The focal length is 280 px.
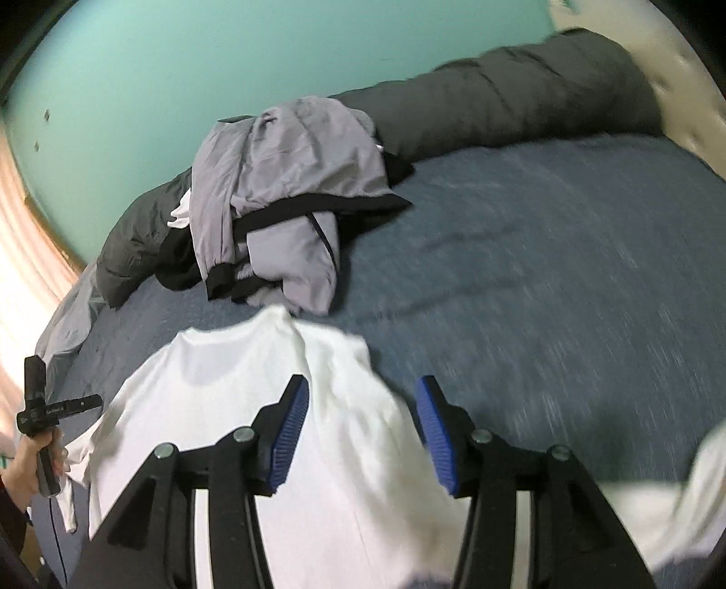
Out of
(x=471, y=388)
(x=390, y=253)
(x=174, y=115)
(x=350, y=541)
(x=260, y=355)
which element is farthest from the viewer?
(x=174, y=115)

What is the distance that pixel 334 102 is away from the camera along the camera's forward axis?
44.8cm

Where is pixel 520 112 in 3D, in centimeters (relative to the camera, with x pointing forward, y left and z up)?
(34.5, -28.5, 36.0)

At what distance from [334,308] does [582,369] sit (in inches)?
9.54

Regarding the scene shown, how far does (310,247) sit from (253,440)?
0.271m

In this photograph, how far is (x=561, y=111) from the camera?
0.308 metres

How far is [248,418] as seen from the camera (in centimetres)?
23.3

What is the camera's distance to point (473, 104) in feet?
1.236

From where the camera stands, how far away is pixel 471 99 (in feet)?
1.230

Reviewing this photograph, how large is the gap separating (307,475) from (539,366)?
19.0 centimetres

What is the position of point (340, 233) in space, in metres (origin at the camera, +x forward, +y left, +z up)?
(0.360, 0.030, 0.103)

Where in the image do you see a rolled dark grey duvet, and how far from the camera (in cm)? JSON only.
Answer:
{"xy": [500, 91], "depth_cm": 34.4}

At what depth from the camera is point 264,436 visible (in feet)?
0.254

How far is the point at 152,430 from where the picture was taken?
264 mm

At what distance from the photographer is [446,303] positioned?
24.7 cm

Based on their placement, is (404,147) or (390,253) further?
(404,147)

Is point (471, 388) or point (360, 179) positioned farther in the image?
point (360, 179)

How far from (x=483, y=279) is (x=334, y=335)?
15.1 centimetres
